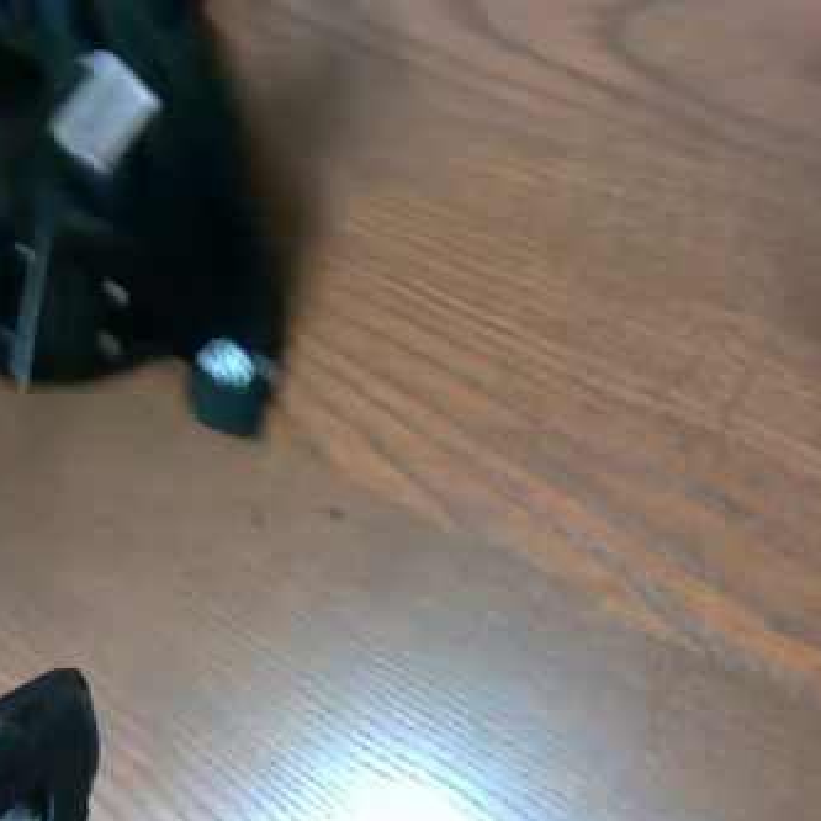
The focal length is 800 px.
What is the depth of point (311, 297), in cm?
38.4
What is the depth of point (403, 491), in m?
0.34
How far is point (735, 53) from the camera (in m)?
0.35
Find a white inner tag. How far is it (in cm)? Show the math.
Position in the image: (107, 112)
Edge pixels: (70, 151), (132, 71)
Apparent size = sqrt((132 - 70)**2 + (151 - 71)**2) = 101 px
Real size ~ 3.9 cm
Distance = focal length * real size / apparent size = 800 * 3.9 / 101 = 30.9 cm
